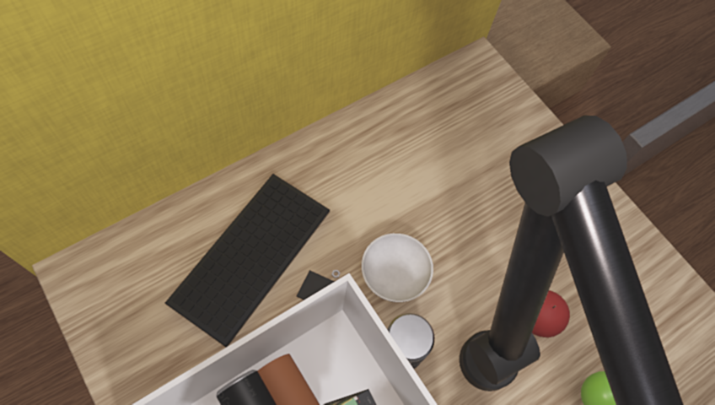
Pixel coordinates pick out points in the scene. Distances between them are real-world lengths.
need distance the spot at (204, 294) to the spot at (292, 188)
~9.7 in.
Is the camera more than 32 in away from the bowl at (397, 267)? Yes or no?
Yes.
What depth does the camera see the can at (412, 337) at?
~34.9 in.
